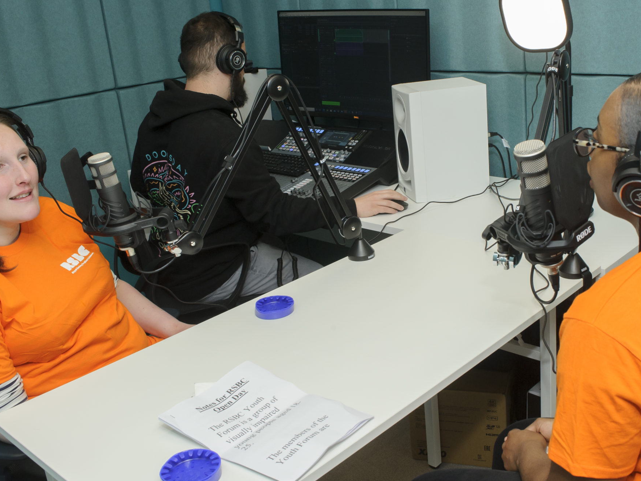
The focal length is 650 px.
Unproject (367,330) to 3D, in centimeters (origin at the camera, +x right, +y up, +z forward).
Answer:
(10, -20, 143)

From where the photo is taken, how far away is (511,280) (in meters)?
1.57

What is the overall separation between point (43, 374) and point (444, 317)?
93 cm

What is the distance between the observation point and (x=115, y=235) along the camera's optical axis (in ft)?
4.23

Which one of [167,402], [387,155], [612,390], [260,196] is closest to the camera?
[612,390]

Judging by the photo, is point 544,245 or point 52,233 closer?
point 544,245

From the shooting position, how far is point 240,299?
2.09 metres

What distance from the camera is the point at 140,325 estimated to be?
189 cm

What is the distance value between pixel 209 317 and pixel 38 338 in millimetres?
691

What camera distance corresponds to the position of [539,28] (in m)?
1.78

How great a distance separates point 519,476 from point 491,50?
1.58 m

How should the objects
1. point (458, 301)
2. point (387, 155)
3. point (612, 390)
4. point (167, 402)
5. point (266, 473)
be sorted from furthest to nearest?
1. point (387, 155)
2. point (458, 301)
3. point (167, 402)
4. point (266, 473)
5. point (612, 390)

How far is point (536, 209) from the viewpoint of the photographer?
1189 millimetres

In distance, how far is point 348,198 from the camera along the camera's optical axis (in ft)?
7.23

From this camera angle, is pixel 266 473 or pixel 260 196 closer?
pixel 266 473

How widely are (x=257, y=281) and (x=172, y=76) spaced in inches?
59.4

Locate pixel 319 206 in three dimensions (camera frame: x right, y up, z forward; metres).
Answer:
(0.00, 0.10, 1.83)

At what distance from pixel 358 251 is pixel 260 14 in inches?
70.9

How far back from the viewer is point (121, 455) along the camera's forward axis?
113 centimetres

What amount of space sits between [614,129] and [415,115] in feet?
3.77

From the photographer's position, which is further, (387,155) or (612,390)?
(387,155)

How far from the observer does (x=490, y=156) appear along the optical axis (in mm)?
2430

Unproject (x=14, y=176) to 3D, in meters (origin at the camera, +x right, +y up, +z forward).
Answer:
(-0.69, 0.15, 1.53)
